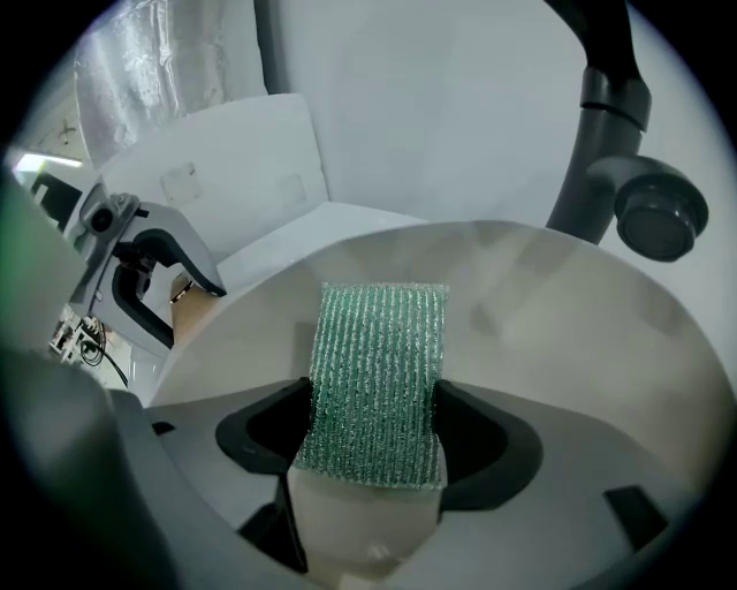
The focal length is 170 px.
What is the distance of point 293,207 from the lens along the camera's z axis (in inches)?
11.63

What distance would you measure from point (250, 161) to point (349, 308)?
31.9 cm

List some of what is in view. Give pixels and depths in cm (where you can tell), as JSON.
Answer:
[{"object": "pan", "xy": [553, 333]}, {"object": "scrubber", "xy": [379, 357], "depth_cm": 8.6}]

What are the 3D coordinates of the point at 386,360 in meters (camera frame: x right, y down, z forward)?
(0.008, 0.033, 0.085)

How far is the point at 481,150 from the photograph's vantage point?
0.150 metres

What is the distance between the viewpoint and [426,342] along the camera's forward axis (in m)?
0.088

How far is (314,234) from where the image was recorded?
0.246 meters

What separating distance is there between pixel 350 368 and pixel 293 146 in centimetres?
37.6

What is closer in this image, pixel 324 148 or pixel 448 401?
pixel 448 401

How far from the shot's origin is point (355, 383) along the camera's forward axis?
0.082 meters

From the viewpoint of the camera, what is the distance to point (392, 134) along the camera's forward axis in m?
0.204

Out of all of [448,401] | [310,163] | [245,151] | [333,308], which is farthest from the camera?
[310,163]

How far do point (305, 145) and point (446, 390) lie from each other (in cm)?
41.3

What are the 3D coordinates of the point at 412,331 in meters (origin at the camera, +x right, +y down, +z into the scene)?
(0.023, 0.020, 0.091)

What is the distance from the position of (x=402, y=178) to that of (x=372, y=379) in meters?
0.280

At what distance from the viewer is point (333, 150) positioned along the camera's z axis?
0.278m

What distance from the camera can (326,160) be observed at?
0.987ft
